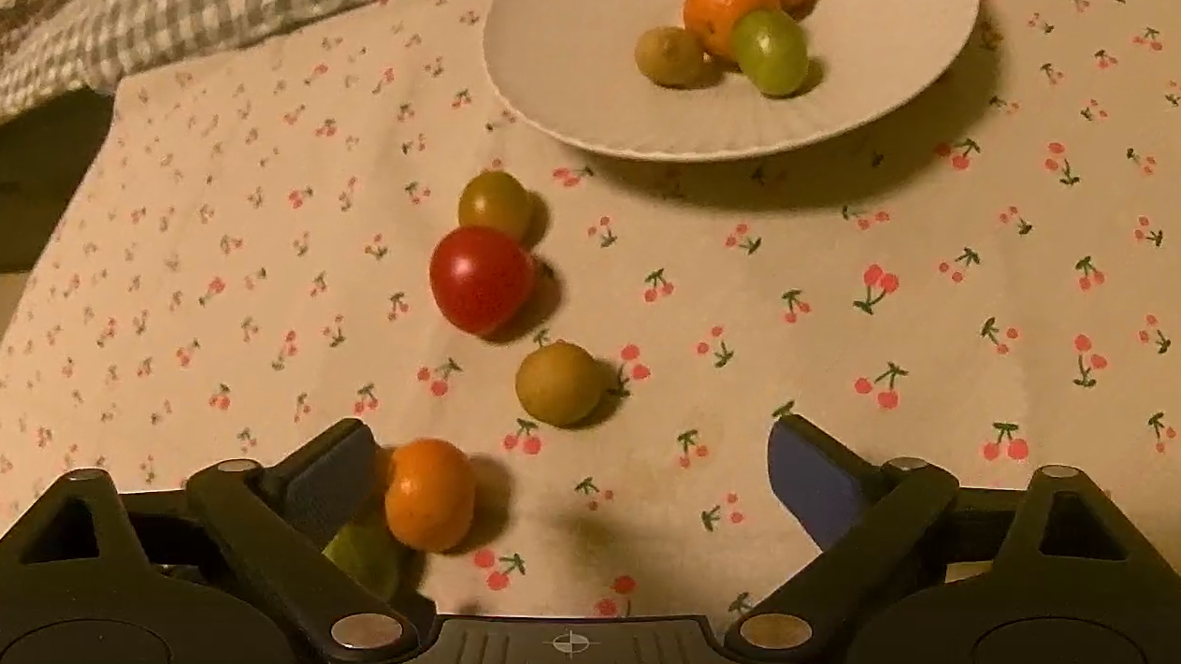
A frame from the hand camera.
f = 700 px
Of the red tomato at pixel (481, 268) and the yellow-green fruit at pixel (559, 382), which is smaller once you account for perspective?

The yellow-green fruit.

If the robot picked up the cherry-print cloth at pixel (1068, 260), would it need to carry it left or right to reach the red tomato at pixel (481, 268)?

Left.

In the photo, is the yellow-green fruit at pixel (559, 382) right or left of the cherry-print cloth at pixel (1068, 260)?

Left.

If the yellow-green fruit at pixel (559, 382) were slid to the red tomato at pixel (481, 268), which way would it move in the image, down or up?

Up.

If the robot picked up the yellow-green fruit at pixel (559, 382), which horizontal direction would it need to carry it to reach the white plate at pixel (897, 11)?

Right.

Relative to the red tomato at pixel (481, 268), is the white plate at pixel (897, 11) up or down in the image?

Up.

